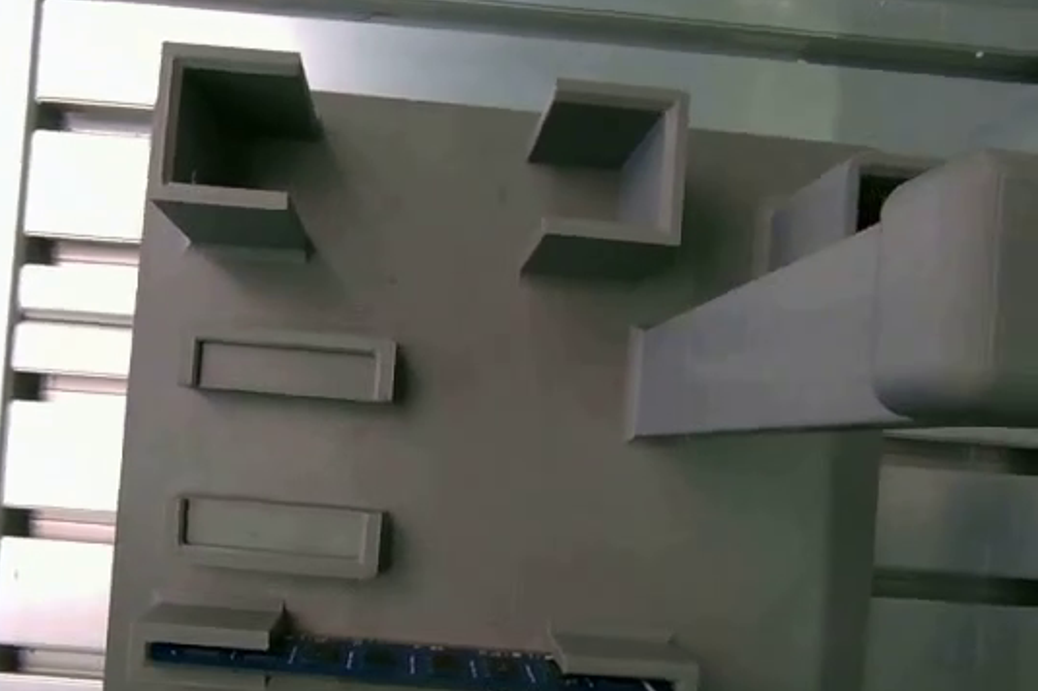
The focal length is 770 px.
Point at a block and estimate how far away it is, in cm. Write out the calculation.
Location: (290, 363)
Opposite edges: (188, 357), (395, 371)
Span in pixels = √((395 - 188)² + (371 - 357)²) = 207 px
Real span ≈ 5.6 cm
Distance from the camera = focal length × real span / span in pixels = 770 × 5.6 / 207 = 20.8 cm
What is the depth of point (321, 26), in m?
0.225
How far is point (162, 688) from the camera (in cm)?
21.6
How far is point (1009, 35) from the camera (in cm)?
23.1
